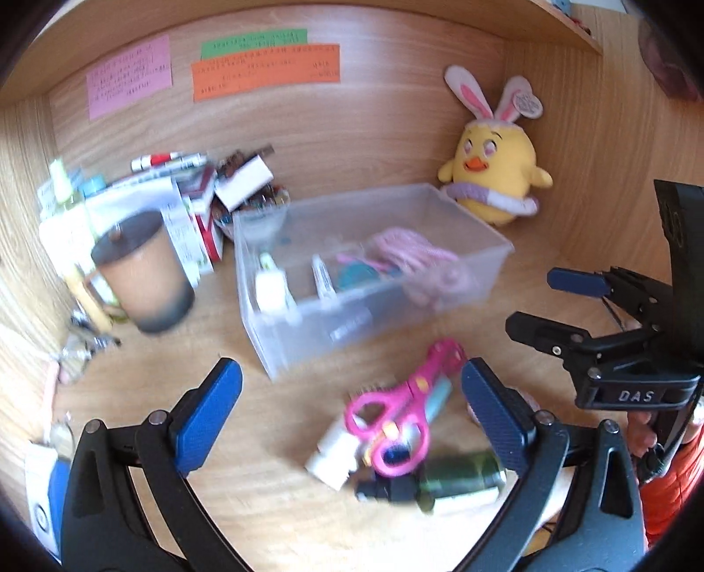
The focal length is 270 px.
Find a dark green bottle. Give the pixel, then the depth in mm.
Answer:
[462,475], 122 mm

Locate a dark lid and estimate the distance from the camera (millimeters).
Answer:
(130, 237), 184 millimeters

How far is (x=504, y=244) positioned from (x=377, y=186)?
0.266 m

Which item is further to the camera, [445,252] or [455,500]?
[445,252]

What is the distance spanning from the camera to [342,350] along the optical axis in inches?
9.54

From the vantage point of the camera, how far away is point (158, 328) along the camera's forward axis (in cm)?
23.6

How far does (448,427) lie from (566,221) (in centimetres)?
38.8

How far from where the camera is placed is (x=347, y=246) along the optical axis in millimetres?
357

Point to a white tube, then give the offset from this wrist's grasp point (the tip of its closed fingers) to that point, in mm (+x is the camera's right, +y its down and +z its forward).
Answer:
(334, 458), offset (-10, 76, 16)

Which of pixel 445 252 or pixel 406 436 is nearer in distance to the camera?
pixel 406 436

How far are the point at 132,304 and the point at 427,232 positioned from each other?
0.385m

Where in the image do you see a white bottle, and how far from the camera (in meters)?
[270,286], 0.226 meters

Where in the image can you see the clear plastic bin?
(365,282)

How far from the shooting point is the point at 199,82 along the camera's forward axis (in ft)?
0.806

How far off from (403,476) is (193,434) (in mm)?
129

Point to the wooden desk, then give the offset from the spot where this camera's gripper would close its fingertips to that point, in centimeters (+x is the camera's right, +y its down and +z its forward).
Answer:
(273, 506), offset (-5.5, 12.3, 0.6)

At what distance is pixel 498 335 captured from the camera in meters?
0.250

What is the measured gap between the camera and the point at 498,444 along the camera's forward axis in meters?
0.066

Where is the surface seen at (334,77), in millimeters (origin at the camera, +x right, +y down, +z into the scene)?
(-24, -300, 308)

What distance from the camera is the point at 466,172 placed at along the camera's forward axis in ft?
1.233

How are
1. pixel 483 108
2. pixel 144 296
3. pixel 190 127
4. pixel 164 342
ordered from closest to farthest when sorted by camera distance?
1. pixel 144 296
2. pixel 164 342
3. pixel 190 127
4. pixel 483 108

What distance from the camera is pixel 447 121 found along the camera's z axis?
40.0 centimetres

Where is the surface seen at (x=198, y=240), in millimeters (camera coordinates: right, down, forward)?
(-189, -54, 294)
